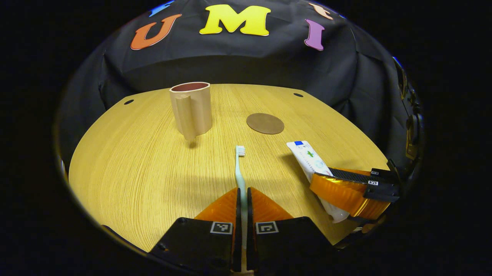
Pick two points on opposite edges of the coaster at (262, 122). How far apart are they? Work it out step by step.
True span ≈ 8.9 cm
Edge pixels: (246, 119), (283, 128)
Span in pixels = √((283 − 246)² + (128 − 119)²) = 38 px
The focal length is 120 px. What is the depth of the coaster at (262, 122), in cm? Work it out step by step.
Depth = focal length × true span / span in pixels = 120 × 8.9 / 38 = 28.1 cm
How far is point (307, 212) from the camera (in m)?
0.125
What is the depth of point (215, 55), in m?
0.439
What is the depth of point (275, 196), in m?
0.146
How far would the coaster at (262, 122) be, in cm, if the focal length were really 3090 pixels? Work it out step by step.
Depth = focal length × true span / span in pixels = 3090 × 8.9 / 38 = 723.7 cm
